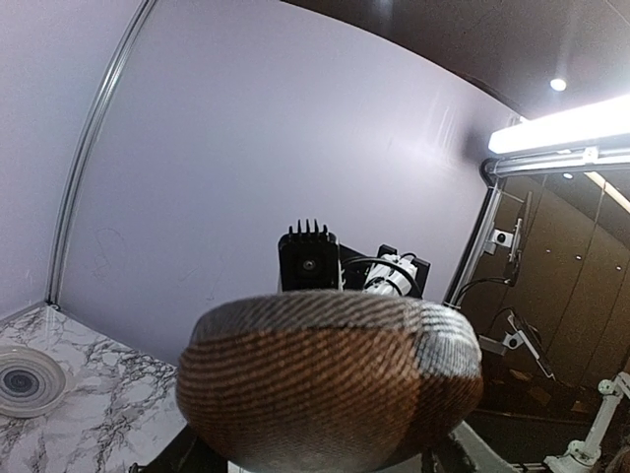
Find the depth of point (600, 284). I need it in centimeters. 273.5cm
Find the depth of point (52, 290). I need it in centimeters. 71.2cm
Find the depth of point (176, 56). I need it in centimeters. 69.3cm
